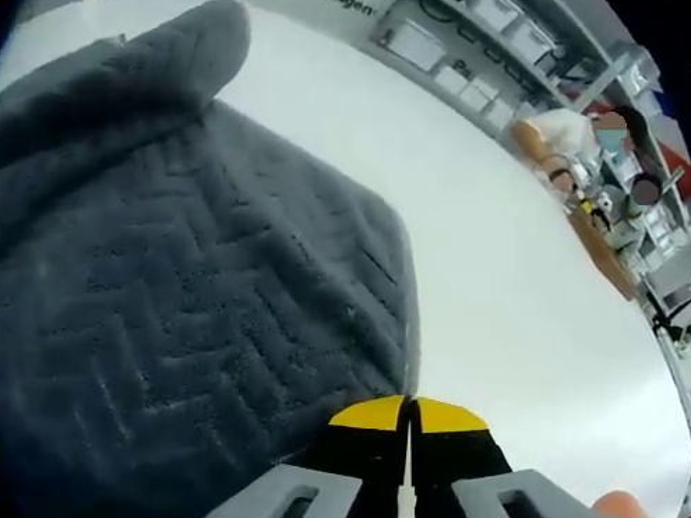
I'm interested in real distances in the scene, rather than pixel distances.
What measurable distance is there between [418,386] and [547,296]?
0.771ft

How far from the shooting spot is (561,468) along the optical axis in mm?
117

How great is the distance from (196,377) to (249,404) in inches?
0.81

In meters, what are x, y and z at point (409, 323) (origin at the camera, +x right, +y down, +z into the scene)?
(0.031, 0.031, 0.139)

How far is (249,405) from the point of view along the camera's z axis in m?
0.088

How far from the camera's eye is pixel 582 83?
1.714 m

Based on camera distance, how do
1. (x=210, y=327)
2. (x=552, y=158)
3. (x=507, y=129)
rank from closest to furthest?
(x=210, y=327)
(x=552, y=158)
(x=507, y=129)

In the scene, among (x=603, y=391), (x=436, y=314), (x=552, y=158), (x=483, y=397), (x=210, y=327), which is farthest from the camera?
(x=552, y=158)

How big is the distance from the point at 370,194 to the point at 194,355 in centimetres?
14.6

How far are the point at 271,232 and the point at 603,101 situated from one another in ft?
10.736

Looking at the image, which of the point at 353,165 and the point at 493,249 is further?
the point at 493,249

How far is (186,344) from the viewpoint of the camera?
0.092 m

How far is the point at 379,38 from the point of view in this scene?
5.893ft

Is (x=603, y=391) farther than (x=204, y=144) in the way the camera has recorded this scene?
Yes

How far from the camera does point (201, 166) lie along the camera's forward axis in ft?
0.466

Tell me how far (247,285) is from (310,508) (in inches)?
3.44

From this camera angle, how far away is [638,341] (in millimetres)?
448

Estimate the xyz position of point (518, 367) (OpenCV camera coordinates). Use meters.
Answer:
(0.115, 0.076, 0.166)

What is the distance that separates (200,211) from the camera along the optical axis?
5.01 inches

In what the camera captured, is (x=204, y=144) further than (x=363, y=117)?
No

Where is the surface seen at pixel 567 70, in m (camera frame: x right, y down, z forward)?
(1.910, -1.782, 1.696)

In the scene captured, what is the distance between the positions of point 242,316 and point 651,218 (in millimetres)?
3789

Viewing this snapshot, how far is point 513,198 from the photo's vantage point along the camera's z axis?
0.448m
